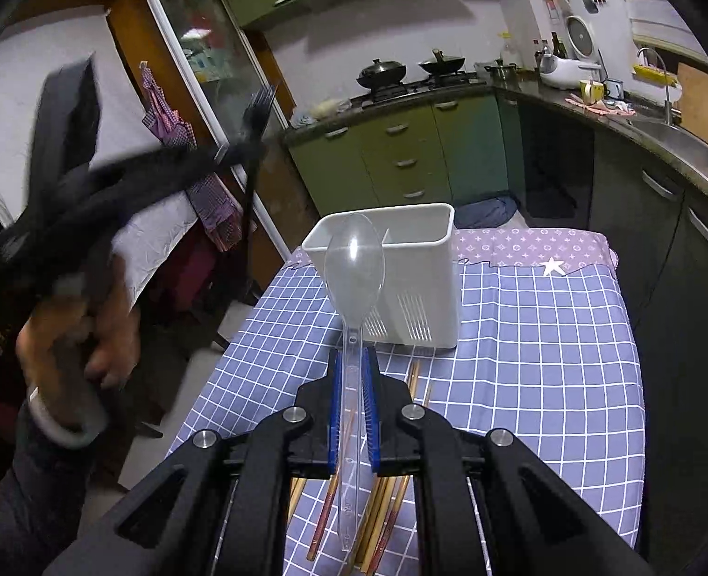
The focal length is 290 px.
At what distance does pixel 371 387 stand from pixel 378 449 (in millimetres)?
27

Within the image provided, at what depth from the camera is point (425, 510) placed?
0.156ft

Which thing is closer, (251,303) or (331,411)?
(331,411)

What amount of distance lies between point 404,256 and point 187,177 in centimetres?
17.5

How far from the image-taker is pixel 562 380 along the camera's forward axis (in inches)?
9.28

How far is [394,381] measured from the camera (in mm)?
98

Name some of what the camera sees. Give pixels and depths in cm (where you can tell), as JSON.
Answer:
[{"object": "white two-compartment utensil holder", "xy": [411, 280], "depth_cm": 25.4}, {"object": "clear plastic spoon", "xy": [356, 261]}, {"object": "fork", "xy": [254, 116], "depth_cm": 17.1}, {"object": "purple-blue checked cloth", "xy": [537, 355], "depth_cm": 26.9}]

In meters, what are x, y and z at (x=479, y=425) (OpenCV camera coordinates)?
(0.125, 0.135, 0.242)

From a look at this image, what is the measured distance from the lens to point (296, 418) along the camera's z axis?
0.077 meters

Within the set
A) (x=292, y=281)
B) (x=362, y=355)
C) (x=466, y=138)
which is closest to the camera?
(x=362, y=355)

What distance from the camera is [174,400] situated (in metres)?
1.401

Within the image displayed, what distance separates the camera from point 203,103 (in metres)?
0.862

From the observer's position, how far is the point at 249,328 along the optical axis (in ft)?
1.563

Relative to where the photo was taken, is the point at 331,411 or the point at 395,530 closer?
the point at 331,411

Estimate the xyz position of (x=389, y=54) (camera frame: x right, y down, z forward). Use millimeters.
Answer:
(257, -1618, 1506)

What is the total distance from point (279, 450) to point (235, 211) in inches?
53.69

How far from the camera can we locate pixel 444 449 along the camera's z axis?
0.063m

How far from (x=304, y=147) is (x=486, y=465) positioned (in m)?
1.764
